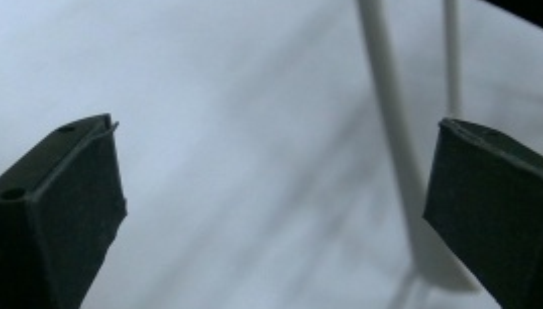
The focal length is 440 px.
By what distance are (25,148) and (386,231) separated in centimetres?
24.6

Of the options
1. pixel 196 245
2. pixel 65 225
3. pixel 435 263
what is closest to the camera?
pixel 65 225

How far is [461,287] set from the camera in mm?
282

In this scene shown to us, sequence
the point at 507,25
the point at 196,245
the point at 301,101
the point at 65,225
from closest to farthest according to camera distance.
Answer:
the point at 65,225
the point at 196,245
the point at 301,101
the point at 507,25

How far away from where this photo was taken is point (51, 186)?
75 millimetres

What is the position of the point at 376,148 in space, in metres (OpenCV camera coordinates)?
(0.081, -0.004, 0.344)

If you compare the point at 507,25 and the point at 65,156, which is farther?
the point at 507,25

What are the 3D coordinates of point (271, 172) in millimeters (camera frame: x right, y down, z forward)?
(0, 13, 308)

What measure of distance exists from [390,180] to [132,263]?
0.630 ft

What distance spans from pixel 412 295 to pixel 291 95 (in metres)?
0.177

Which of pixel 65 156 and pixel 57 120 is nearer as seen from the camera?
pixel 65 156

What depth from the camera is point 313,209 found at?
0.976 feet

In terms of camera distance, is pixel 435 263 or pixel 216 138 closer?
pixel 435 263

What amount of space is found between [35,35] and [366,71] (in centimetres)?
27.6

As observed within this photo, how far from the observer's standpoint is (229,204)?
285mm

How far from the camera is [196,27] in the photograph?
389 millimetres

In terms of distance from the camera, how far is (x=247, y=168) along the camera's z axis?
0.306m

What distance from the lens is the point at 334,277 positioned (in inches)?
10.58

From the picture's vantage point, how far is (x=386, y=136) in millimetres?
340

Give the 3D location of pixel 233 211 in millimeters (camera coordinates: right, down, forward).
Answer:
(-25, 37, 283)

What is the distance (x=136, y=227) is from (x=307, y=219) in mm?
111

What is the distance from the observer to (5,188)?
7.3 cm

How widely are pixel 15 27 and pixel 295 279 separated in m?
0.293
